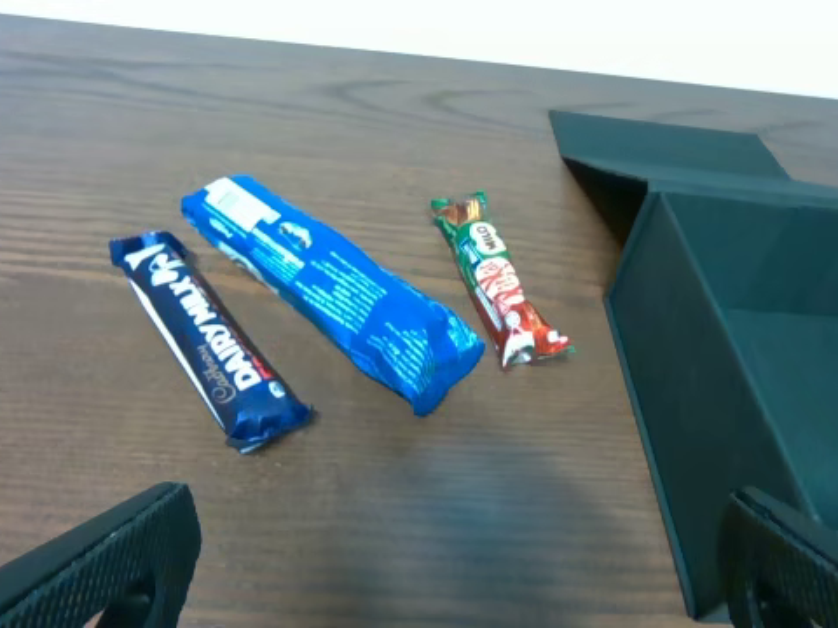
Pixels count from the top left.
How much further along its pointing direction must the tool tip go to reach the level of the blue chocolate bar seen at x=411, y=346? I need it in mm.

152

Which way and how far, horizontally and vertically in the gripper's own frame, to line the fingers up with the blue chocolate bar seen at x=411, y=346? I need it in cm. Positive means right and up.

[-1.8, -5.3]

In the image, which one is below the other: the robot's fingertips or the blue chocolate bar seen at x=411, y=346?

the robot's fingertips

